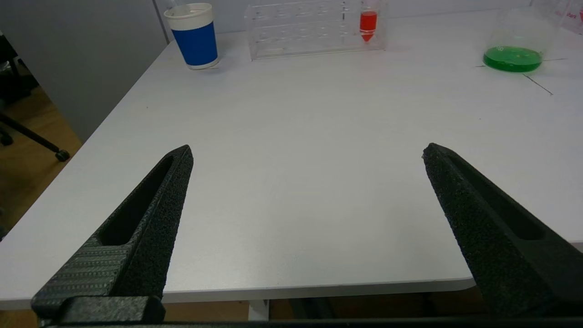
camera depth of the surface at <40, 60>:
818 millimetres
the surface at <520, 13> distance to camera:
419 millimetres
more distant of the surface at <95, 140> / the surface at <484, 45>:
the surface at <484, 45>
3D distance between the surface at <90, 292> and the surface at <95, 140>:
391 millimetres
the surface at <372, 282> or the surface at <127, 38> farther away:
the surface at <127, 38>
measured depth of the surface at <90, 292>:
62 millimetres
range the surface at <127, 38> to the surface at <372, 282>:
825 millimetres
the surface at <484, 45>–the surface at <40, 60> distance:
1084 millimetres
